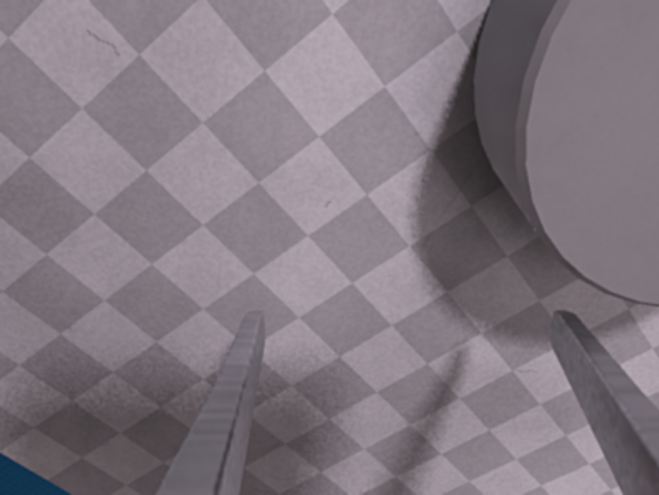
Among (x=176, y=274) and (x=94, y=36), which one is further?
(x=176, y=274)

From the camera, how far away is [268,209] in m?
0.091

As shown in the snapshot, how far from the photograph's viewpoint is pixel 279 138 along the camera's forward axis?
0.278 ft

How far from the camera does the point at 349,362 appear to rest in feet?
0.357

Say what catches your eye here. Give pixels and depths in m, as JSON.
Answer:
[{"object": "cylinder", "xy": [644, 140], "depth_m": 0.061}]

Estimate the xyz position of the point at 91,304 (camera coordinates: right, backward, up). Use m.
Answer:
(-0.044, -0.101, -0.011)

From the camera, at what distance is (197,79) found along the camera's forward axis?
3.16 inches

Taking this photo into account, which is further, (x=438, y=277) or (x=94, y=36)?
(x=438, y=277)

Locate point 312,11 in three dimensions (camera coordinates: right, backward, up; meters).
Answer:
(-0.002, -0.075, 0.033)

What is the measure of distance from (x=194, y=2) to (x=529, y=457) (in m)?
0.116

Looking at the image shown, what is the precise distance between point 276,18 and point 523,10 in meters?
0.033

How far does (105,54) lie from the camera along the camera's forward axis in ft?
0.258

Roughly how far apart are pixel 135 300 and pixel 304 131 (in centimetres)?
4.6

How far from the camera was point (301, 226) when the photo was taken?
0.305 ft

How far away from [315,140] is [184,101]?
20 millimetres

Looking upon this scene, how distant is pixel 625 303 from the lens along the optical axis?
0.101m

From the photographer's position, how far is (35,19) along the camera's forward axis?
0.076 meters

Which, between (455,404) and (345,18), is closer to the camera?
(345,18)
